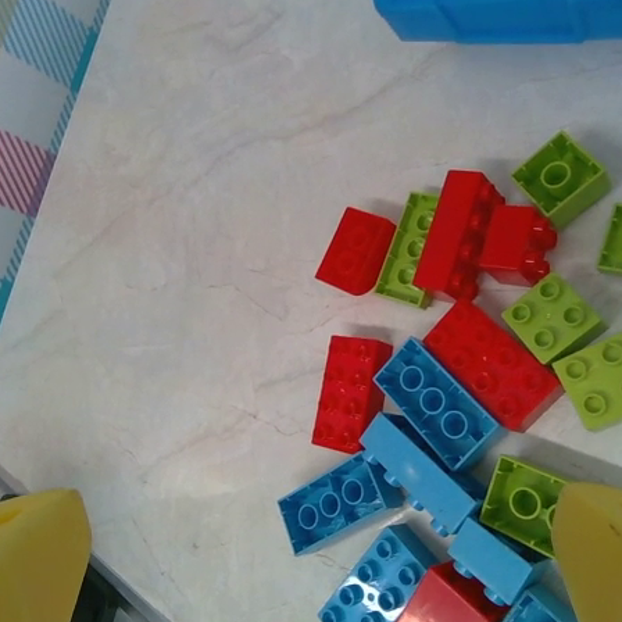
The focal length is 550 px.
Question: After exchanging the two side halves of this picture, would the right half contain the blue brick at (442, 410)?
Answer: No

Question: Which vertical edge of the picture, left or right, is furthest from the blue brick at (442, 410)?
Answer: Left

